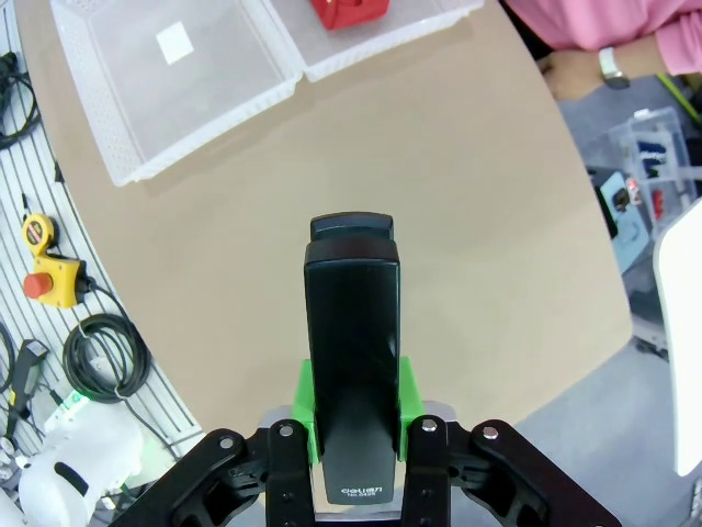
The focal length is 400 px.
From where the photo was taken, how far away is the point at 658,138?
4.295ft

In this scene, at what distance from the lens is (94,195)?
0.410 m

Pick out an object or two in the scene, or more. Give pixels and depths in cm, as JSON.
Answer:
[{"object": "stapler", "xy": [351, 363], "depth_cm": 11.1}]

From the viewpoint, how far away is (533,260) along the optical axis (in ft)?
1.516

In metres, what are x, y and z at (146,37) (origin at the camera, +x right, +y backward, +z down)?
(-0.251, -0.383, -0.285)

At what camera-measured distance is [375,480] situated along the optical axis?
126 millimetres

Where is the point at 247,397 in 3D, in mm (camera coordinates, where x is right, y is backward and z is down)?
(-128, -460, 155)

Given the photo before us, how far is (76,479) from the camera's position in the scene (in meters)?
0.401

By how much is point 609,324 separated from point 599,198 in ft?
2.120

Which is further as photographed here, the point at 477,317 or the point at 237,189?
the point at 477,317

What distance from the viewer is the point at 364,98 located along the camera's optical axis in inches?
16.48

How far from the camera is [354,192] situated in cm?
43.4

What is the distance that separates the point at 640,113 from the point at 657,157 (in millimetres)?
210

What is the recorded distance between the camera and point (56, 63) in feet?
1.230

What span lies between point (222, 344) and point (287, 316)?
8.7 cm

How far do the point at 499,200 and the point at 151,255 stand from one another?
1.361 feet

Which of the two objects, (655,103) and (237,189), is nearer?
(237,189)
